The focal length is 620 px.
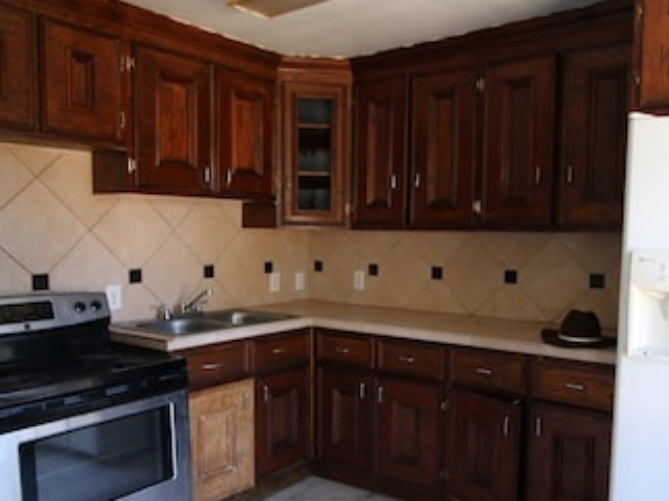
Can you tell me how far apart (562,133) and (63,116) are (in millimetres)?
2020

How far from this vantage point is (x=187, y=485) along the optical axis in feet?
8.17

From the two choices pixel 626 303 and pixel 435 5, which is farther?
pixel 435 5

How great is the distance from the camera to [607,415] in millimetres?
2293

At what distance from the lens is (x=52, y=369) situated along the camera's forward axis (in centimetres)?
236

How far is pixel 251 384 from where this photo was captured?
9.66 ft

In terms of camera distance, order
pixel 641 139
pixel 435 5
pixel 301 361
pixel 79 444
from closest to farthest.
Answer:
pixel 641 139
pixel 79 444
pixel 435 5
pixel 301 361

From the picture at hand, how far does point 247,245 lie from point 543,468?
204cm

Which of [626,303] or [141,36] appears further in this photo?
[141,36]

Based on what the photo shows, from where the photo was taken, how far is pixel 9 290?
2645 millimetres

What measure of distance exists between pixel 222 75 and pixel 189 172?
53 cm

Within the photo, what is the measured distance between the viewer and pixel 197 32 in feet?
9.83

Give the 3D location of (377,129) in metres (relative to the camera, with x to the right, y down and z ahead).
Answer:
(0.25, -0.64, 3.34)

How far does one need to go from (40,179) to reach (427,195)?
5.68 feet

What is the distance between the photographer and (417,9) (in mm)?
2637

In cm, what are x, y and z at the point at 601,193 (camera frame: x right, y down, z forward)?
(113, -24, 252)

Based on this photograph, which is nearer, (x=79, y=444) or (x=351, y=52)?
(x=79, y=444)

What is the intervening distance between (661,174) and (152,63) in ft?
7.00

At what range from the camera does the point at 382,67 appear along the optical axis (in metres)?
3.30

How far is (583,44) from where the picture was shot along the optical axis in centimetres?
257

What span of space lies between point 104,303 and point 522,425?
191cm

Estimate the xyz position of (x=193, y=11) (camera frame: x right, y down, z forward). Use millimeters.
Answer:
(-583, -1012, 2783)

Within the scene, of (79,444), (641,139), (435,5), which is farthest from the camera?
(435,5)
